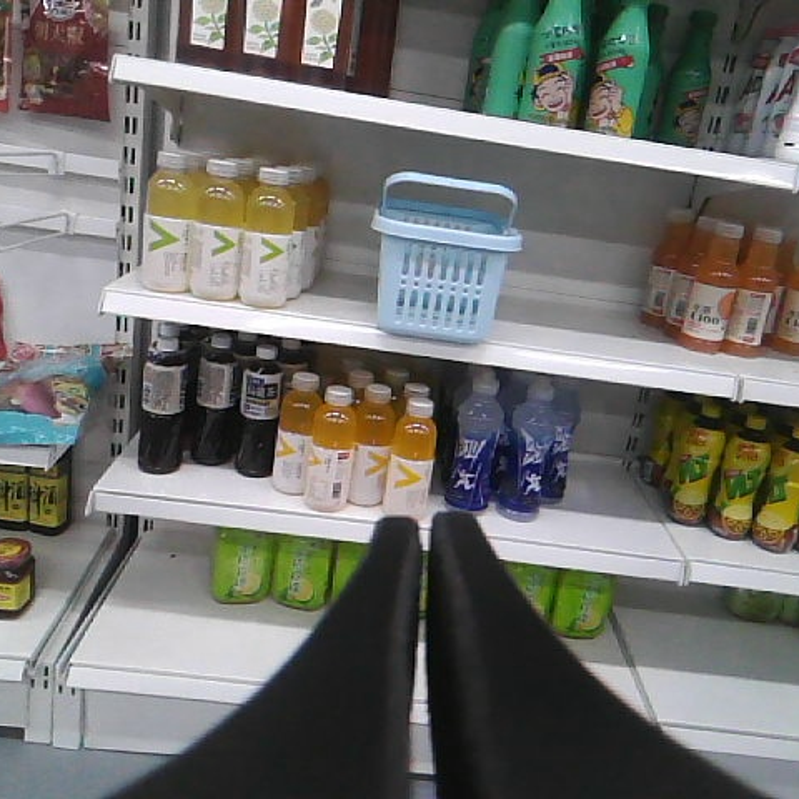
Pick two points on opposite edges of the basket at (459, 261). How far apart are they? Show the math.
Real size ~ 16.5 cm
Opposite edges: (381, 250), (506, 268)
Size in pixels = sqrt((506 - 381)**2 + (268 - 250)**2) = 126 px
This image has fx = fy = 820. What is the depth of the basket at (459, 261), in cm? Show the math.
Distance from the camera = focal length * real size / size in pixels = 820 * 16.5 / 126 = 107.4 cm
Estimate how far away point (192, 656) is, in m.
1.248
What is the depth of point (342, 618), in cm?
8.8
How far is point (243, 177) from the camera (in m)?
1.131
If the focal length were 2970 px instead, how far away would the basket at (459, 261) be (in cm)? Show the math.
Distance from the camera = focal length * real size / size in pixels = 2970 * 16.5 / 126 = 388.9 cm
